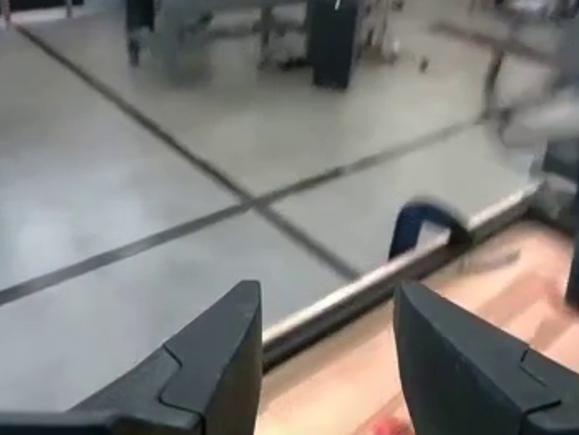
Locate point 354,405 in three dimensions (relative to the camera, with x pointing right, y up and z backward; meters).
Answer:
(0.056, -0.162, -0.463)

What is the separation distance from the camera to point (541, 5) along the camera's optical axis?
17.999 feet

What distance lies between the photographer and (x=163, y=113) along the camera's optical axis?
3213mm

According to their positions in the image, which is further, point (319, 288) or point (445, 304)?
point (319, 288)

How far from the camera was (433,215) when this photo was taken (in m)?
0.661

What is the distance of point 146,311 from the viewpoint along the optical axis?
1799mm

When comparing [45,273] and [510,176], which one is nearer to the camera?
[45,273]

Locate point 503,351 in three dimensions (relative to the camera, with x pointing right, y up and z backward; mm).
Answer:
(29, -18, -74)

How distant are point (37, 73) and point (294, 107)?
1.807 m

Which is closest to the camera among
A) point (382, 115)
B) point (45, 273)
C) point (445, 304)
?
point (445, 304)

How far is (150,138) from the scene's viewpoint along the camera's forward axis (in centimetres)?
291.7

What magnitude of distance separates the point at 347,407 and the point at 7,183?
7.925 ft

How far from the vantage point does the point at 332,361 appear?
1.650 ft

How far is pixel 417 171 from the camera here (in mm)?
2788

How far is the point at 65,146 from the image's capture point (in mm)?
2781

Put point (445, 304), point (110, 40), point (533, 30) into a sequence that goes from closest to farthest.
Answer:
point (445, 304)
point (110, 40)
point (533, 30)

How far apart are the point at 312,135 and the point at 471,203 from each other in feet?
3.277

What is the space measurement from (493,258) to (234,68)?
352.8 cm

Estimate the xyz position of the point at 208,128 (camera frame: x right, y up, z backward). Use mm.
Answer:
(-465, 508, -3072)

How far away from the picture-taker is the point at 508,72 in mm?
4232

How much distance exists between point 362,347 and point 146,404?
480 mm

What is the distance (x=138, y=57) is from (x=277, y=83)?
41.70 inches

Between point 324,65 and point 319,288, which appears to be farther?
point 324,65
